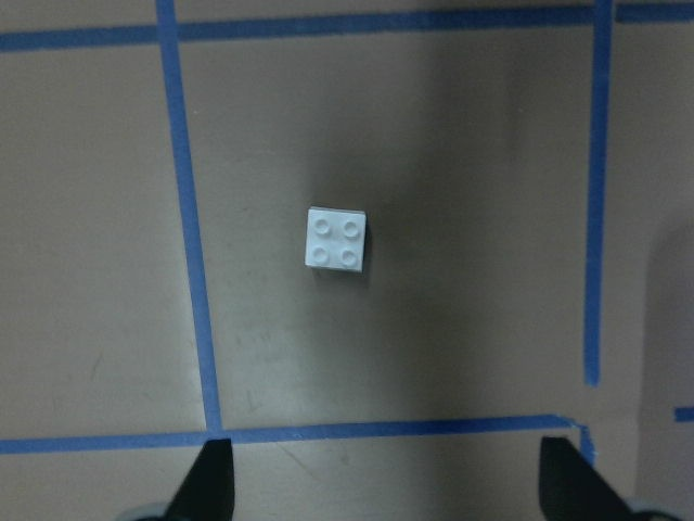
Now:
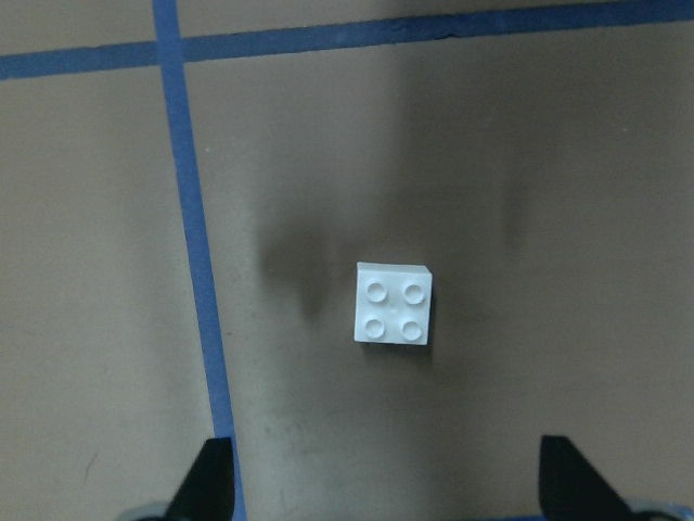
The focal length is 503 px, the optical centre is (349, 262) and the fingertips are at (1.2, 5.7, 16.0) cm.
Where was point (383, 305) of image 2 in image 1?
[327, 237]
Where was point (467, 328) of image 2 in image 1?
[396, 262]
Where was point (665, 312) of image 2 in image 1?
[552, 257]
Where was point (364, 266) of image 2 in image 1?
[315, 208]
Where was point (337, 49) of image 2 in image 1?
[298, 37]
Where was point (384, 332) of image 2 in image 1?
[328, 259]
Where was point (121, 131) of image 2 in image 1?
[128, 94]
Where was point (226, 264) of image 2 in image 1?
[208, 204]
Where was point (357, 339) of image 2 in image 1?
[307, 263]
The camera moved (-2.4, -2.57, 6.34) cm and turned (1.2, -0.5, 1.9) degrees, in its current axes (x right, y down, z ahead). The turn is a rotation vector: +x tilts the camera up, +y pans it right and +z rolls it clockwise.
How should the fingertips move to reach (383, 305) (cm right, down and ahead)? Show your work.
In image 1: (327, 237)
Lens distortion: small
Without the rotation = (327, 237) rotated by (-1.2, 0.5, -1.9) degrees = (331, 248)
Shift in y = 248 − 305 = -57 px
Pixels from centre = 248 − 262 = -14 px
Depth = (focal length × move down − pixels from centre × move ahead) ÷ shift = (503 × (-2.57) − (-14) × 6.34) ÷ (-57) = (-1292.71 − (-88.76)) ÷ (-57) = -1203.95 ÷ (-57) = 21.1 cm
Right of the camera = (x − centre x) × depth ÷ focal length = (383 − 349) × 21.1 ÷ 503 = 1.4 cm
Down from the camera = (y − centre y) × depth ÷ focal length = (305 − 262) × 21.1 ÷ 503 = 1.8 cm
Offset = (right, down, depth) − fingertips = (1.4, 1.8, 21.1) − (1.2, 5.7, 16.0) = (0.2, -3.9, 5.1) cm
Would closing now pinch that exact spot? no
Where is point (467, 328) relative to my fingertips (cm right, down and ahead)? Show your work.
In image 1: (396, 262)
Lens distortion: small
Without the rotation = (396, 262) rotated by (-1.2, 0.5, -1.9) degrees = (401, 271)
Shift in x = 401 − 467 = -66 px
Pixels from centre = 401 − 349 = 52 px
Depth = (focal length × move right − pixels from centre × move ahead) ÷ shift = (503 × (-2.4) − 52 × 6.34) ÷ (-66) = (-1207.2 − 329.68) ÷ (-66) = -1536.88 ÷ (-66) = 23.3 cm
Right of the camera = (x − centre x) × depth ÷ focal length = (467 − 349) × 23.3 ÷ 503 = 5.5 cm
Down from the camera = (y − centre y) × depth ÷ focal length = (328 − 262) × 23.3 ÷ 503 = 3.1 cm
Offset = (right, down, depth) − fingertips = (5.5, 3.1, 23.3) − (1.2, 5.7, 16.0) = (4.3, -2.6, 7.3) cm
Would closing now pinch that exact spot? no
